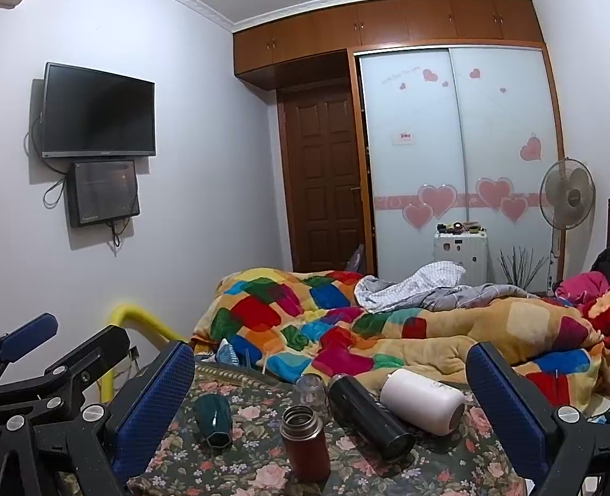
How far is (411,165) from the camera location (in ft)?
7.319

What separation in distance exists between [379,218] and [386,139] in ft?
1.979

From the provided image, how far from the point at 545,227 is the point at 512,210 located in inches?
12.13

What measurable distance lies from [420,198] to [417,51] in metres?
1.162

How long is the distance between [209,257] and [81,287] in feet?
3.515

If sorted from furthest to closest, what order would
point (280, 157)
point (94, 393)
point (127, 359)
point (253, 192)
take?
point (280, 157) → point (253, 192) → point (127, 359) → point (94, 393)

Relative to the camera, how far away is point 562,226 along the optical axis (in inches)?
58.21

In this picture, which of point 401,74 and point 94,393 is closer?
point 94,393

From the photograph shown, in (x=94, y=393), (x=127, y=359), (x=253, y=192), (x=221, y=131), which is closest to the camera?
(x=94, y=393)

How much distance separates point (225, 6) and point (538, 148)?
267.0 centimetres

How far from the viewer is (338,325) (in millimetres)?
1067

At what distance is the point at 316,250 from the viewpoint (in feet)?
10.790

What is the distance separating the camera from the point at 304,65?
2.486 m

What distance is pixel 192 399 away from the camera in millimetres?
660

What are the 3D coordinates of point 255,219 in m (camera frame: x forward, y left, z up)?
(2.922, 0.451, 0.259)

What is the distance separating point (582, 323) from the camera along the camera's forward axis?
0.642 meters

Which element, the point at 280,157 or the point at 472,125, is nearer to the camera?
the point at 472,125

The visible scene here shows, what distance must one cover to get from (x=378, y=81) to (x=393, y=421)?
93.42 inches

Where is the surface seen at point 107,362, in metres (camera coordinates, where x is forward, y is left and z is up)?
(0.133, 0.100, -0.056)

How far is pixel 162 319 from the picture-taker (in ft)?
5.769

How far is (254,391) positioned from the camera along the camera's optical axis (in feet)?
2.165

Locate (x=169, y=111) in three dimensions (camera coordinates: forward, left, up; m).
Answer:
(1.830, 0.882, 0.876)

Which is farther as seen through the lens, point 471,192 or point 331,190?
point 331,190
